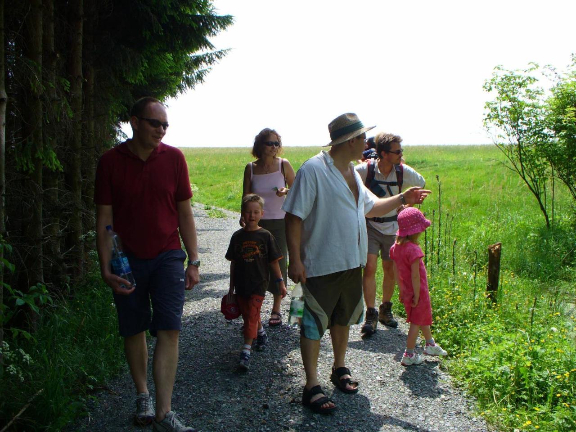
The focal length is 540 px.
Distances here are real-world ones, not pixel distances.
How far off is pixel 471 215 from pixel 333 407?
38.7 ft

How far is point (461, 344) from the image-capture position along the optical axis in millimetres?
5270

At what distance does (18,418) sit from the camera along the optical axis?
11.4 ft

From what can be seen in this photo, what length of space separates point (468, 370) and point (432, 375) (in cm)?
31

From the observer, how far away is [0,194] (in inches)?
157

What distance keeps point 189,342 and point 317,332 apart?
2015 mm

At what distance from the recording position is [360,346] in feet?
18.1

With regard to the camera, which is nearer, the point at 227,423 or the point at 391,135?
the point at 227,423

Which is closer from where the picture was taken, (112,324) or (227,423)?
(227,423)

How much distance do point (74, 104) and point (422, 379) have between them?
5.32 meters

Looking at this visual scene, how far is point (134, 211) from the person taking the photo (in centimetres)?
366

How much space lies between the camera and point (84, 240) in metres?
7.21

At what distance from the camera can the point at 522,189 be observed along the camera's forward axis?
59.5 ft

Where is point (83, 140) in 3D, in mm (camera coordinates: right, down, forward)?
(-2872, -1059, 7633)

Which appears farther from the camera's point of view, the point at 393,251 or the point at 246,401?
the point at 393,251

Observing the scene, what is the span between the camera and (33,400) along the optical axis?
11.9 ft

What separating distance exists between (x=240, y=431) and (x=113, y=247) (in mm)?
1521

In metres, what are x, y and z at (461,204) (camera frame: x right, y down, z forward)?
(5.46, -0.36, 17.05)

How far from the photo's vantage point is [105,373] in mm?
4621

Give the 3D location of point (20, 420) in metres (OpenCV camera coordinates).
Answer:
(-1.73, 1.32, 3.51)

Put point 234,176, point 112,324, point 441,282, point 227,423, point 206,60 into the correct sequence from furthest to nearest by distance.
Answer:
point 234,176, point 206,60, point 441,282, point 112,324, point 227,423

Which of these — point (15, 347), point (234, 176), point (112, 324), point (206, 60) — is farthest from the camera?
point (234, 176)

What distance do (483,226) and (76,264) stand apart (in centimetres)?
887
